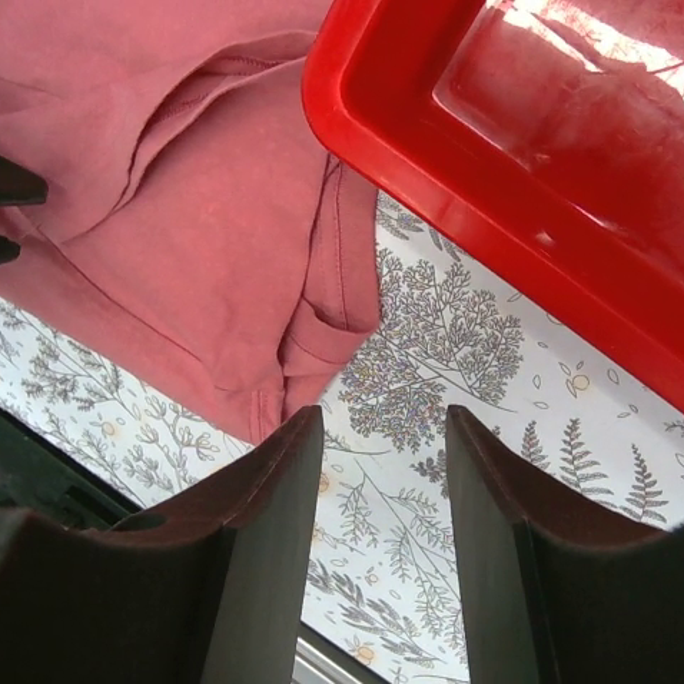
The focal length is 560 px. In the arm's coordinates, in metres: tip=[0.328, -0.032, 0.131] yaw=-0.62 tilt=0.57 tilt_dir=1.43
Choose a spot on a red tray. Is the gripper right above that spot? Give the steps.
Red tray: pixel (634, 155)
Spot straight below the gripper: (462, 297)
Error right in the image ≈ 0.064 m
Error up in the image ≈ 0.063 m
Image right, in the arm's axes = (cos(yaw), sin(yaw)) = (cos(-0.62), sin(-0.62)) = (0.814, -0.581)
Image up, in the arm's axes = (-sin(yaw), cos(yaw)) = (0.581, 0.814)
Move = error right * image right + error up * image up = 0.064 * (0.814, -0.581) + 0.063 * (0.581, 0.814) = (0.089, 0.014) m
Goal = tip + move = (0.328, -0.032) + (0.089, 0.014) = (0.417, -0.018) m
Length of the move = sqrt(0.089^2 + 0.014^2) = 0.090 m
Lined up (within 0.02 m)? 0.090 >= 0.02, so no
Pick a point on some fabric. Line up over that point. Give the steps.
Fabric: pixel (198, 246)
Spot straight below the gripper: (462, 297)
Error right in the image ≈ -0.134 m
Error up in the image ≈ 0.016 m
Image right, in the arm's axes = (cos(yaw), sin(yaw)) = (cos(-0.62), sin(-0.62)) = (0.814, -0.581)
Image up, in the arm's axes = (-sin(yaw), cos(yaw)) = (0.581, 0.814)
Move = error right * image right + error up * image up = -0.134 * (0.814, -0.581) + 0.016 * (0.581, 0.814) = (-0.100, 0.091) m
Goal = tip + move = (0.328, -0.032) + (-0.100, 0.091) = (0.228, 0.059) m
Length of the move = sqrt((-0.100)^2 + 0.091^2) = 0.135 m
Already lined up (within 0.02 m)? 0.135 >= 0.02, so no
